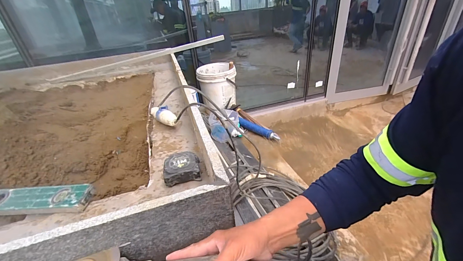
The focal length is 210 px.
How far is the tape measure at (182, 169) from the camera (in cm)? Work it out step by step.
Opposite edges: (163, 173), (199, 165)
Real span ~ 9.1 cm
Apparent span = sqrt((199 - 163)**2 + (173 - 165)**2) = 37 px
Distance from the camera = focal length * real span / apparent span = 210 * 9.1 / 37 = 51.6 cm
